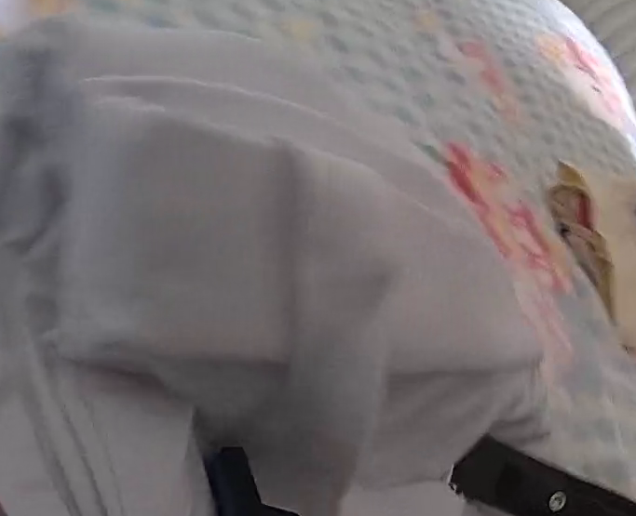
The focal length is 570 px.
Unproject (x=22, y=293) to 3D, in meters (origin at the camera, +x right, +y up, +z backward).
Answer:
(-0.055, -0.006, -0.098)

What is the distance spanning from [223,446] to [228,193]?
0.160 feet

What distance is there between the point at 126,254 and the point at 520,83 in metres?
0.64

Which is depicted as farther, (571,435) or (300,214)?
(571,435)

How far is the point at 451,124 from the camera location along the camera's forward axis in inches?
16.46

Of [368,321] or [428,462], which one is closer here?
[368,321]

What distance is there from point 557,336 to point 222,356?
298 mm

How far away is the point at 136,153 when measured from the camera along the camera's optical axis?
0.318 feet

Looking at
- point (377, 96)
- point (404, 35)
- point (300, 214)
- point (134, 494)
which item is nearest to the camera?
point (134, 494)

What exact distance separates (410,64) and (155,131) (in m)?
0.38

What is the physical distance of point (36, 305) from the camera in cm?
9.7

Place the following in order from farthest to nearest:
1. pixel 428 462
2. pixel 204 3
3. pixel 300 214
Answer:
pixel 204 3 → pixel 428 462 → pixel 300 214

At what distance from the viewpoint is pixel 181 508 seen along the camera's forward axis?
0.09m

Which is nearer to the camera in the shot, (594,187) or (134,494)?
(134,494)

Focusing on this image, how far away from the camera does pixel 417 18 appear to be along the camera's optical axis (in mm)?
542

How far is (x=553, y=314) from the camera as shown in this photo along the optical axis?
0.35 meters

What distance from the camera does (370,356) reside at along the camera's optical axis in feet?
0.37

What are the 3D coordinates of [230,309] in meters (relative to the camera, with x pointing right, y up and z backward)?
(-0.015, -0.009, -0.100)

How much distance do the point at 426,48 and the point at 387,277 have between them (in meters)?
0.43

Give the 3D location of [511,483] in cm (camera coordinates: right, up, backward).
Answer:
(6.4, -6.6, -16.3)

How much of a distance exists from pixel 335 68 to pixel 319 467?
27.1 cm

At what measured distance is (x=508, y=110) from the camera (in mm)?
559

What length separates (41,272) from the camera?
9.9 cm
